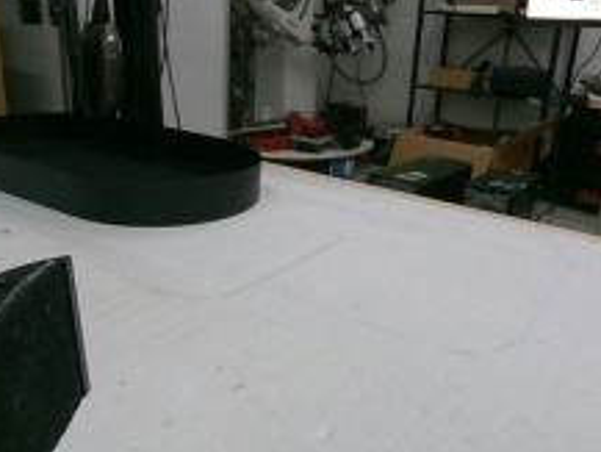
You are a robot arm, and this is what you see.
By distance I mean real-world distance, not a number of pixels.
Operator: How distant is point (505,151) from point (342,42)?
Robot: about 3.5ft
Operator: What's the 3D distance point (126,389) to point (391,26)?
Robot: about 11.5ft
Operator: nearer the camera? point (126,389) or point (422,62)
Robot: point (126,389)
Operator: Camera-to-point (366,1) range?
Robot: about 10.4ft
